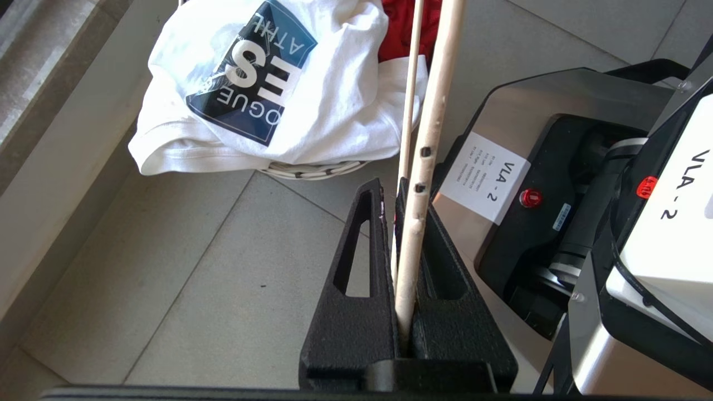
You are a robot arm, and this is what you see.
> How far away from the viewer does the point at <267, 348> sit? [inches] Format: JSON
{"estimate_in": 29.3}
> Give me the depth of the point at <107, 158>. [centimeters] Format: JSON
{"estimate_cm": 71.2}
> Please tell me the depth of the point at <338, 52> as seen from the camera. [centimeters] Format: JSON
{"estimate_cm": 35.6}
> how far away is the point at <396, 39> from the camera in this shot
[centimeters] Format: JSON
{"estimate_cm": 41.8}
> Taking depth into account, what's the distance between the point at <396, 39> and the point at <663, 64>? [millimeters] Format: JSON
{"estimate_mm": 425}
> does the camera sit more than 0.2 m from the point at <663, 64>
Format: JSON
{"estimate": true}
